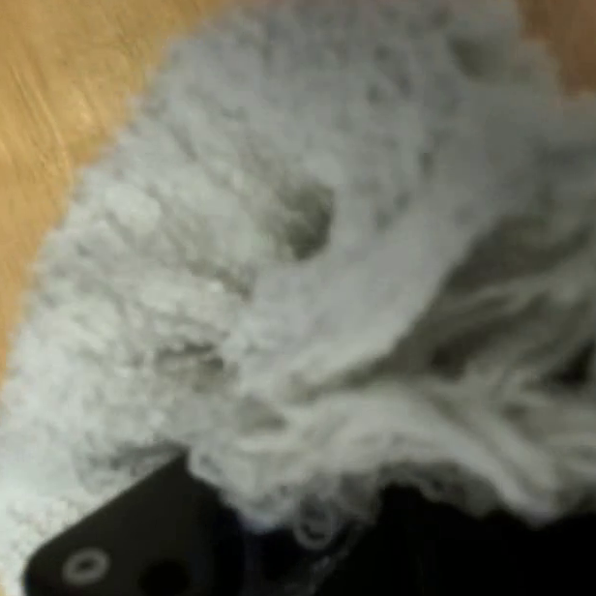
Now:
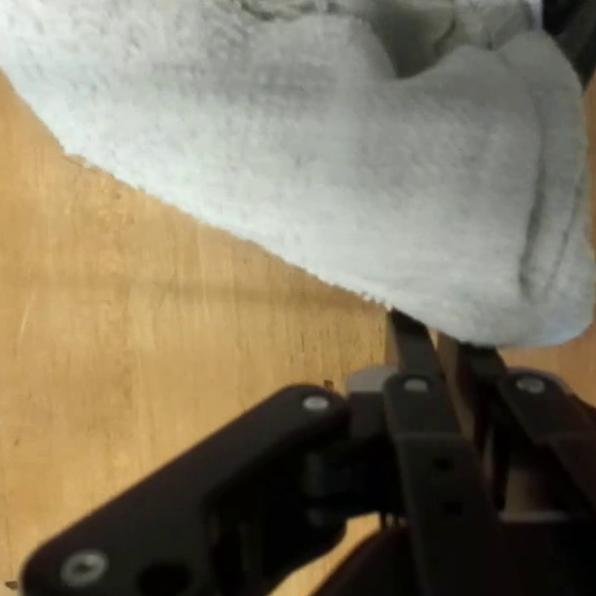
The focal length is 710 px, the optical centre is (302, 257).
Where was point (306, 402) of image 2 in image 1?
on the gripper
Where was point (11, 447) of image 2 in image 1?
out of view
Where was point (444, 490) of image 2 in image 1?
on the gripper
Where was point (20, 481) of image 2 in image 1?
out of view
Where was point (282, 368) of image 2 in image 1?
hidden
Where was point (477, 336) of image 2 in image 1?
moved
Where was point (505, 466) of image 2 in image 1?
on the gripper
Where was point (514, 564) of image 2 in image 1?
on the gripper
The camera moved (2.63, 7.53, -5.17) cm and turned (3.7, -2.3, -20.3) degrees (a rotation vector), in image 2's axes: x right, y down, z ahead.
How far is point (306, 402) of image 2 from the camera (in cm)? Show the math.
Match in image 1: it moves with the camera, so can't triangulate
Estimated depth ≈ 11.9 cm
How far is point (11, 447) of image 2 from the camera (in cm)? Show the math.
Match in image 1: out of view, so can't triangulate
Estimated depth ≈ 34.8 cm
